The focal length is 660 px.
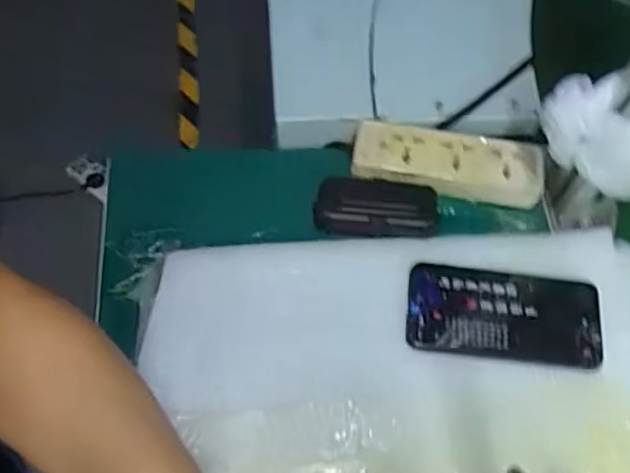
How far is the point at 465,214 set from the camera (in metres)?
0.615

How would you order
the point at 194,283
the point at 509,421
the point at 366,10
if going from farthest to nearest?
the point at 366,10, the point at 194,283, the point at 509,421

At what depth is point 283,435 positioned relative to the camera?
1.681 ft

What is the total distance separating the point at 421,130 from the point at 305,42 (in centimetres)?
31.2

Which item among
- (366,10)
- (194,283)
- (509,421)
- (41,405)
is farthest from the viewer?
(366,10)

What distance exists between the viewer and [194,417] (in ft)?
1.686

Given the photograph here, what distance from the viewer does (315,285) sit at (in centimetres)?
55.3

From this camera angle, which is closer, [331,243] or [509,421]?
[509,421]

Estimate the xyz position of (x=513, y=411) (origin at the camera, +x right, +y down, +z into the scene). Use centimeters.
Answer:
(15.4, 13.5, 50.7)

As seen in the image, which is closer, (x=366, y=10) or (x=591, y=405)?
(x=591, y=405)

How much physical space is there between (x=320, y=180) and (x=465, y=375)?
0.214m

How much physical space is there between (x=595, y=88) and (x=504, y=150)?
0.127m

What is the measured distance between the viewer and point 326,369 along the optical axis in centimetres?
53.3

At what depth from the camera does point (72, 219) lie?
152.4cm

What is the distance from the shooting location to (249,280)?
0.557 metres

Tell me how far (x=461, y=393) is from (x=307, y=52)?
1.719 feet

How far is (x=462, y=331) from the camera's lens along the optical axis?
0.530 meters

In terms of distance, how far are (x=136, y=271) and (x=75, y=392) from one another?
0.639 ft

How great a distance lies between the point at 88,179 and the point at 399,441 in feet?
3.982

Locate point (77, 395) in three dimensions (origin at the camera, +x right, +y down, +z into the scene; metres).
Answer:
(-0.137, 0.092, 0.378)

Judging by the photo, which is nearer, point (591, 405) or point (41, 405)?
point (41, 405)

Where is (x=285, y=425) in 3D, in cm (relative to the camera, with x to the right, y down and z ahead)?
(-2.4, 14.9, 51.5)

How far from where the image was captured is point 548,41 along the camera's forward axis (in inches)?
28.58
